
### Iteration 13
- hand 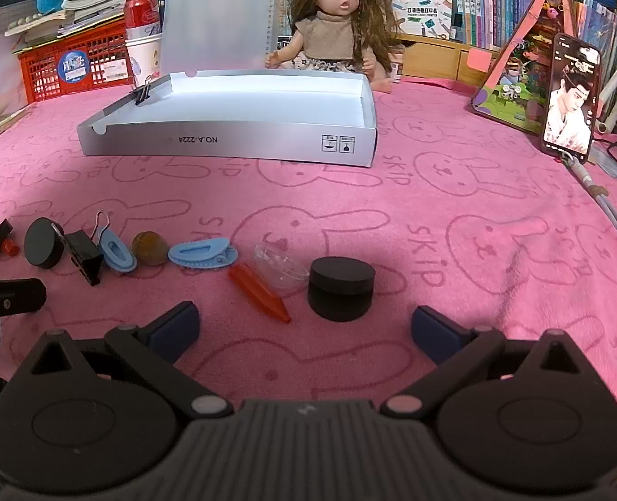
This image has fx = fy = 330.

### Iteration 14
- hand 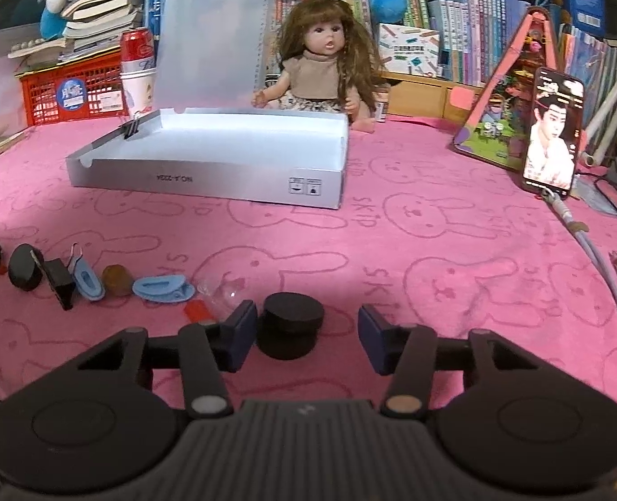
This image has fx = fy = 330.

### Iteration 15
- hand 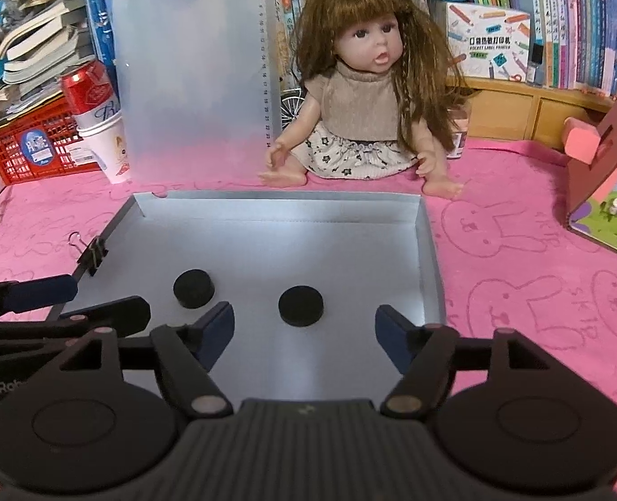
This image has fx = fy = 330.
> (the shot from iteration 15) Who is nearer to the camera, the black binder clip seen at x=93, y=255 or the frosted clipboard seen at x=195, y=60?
The black binder clip.
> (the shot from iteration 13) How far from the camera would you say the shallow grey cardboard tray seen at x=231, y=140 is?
Roughly 27 centimetres.
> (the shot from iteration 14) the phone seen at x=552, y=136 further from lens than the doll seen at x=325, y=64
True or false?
False.
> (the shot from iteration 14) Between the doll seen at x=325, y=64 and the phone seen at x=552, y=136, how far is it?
Roughly 37 centimetres.
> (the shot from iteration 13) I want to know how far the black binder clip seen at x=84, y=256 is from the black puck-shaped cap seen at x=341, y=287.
Roughly 14 centimetres.
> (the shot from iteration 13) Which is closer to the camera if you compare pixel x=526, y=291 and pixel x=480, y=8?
Pixel x=526, y=291.
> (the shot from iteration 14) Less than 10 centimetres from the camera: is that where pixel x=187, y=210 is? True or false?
False.
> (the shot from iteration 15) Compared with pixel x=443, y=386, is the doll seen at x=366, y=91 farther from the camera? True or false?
True.
